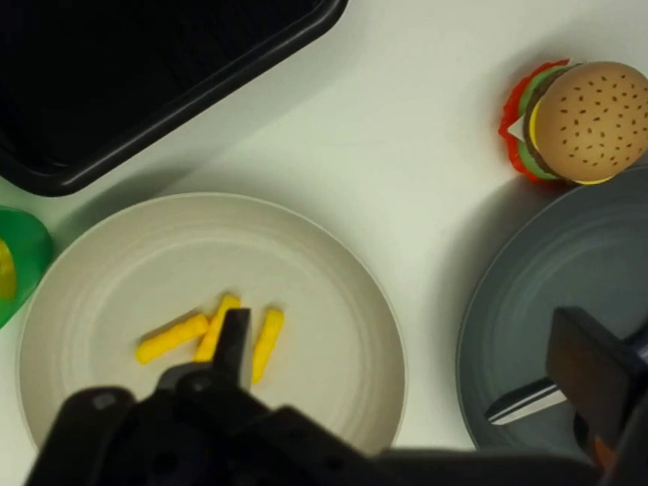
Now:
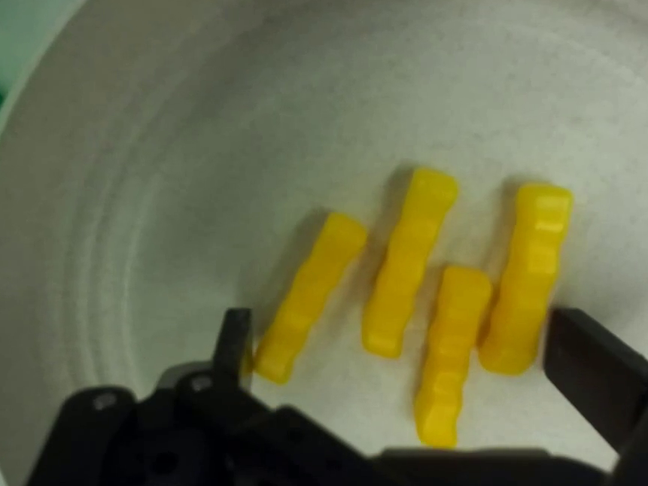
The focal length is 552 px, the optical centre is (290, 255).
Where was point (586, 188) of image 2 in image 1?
[289, 313]
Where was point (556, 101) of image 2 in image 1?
[281, 279]
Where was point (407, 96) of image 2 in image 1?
[227, 265]
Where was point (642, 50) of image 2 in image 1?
[313, 269]
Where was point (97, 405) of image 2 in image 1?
on the gripper
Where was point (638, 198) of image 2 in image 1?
[307, 321]
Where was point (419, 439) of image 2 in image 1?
hidden
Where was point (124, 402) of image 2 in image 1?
on the gripper
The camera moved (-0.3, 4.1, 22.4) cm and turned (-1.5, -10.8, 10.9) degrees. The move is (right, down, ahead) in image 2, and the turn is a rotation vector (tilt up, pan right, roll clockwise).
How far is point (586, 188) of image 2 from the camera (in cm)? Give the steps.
In image 1: (289, 313)
Lens distortion: small
Corrected for the turn = (289, 313) rotated by (1.5, 10.8, -10.9) degrees = (403, 289)
Parallax in x = 403 - 586 = -183 px
Pixels from centre = 403 - 290 = 113 px
Depth = (focal length · move right - pixels from centre · move ahead) / parallax = (552 · (-0.3) - 113 · 22.4) / (-183) = (-165.6 - 2531.2) / (-183) = -2696.8 / (-183) = 14.7 cm
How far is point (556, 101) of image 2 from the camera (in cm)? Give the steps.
In image 1: (281, 279)
Lens distortion: small
Corrected for the turn = (281, 279) rotated by (1.5, 10.8, -10.9) degrees = (389, 256)
Parallax in x = 389 - 556 = -167 px
Pixels from centre = 389 - 290 = 99 px
Depth = (focal length · move right - pixels from centre · move ahead) / parallax = (552 · (-0.3) - 99 · 22.4) / (-167) = (-165.6 - 2217.6) / (-167) = -2383.2 / (-167) = 14.3 cm
